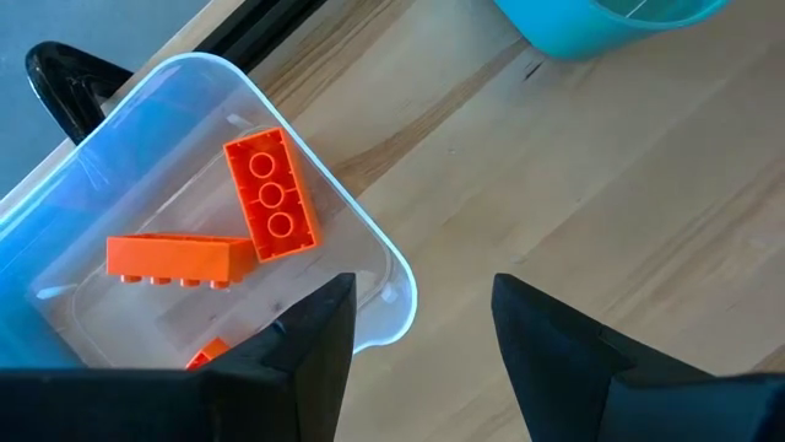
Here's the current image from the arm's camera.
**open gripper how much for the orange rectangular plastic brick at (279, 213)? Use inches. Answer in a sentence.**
The orange rectangular plastic brick at (279, 213) is roughly 1.4 inches across.

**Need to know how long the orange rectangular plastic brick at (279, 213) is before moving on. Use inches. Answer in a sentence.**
The span of the orange rectangular plastic brick at (279, 213) along its longest direction is 2.5 inches.

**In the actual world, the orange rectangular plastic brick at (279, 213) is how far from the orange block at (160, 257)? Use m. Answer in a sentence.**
A straight line from the orange rectangular plastic brick at (279, 213) to the orange block at (160, 257) would be 0.062 meters long.

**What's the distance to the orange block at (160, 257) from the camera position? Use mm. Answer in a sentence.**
The estimated depth of the orange block at (160, 257) from the camera is 197 millimeters.

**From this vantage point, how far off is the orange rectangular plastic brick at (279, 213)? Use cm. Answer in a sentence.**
Relative to the camera, the orange rectangular plastic brick at (279, 213) sits at a depth of 20.4 centimeters.

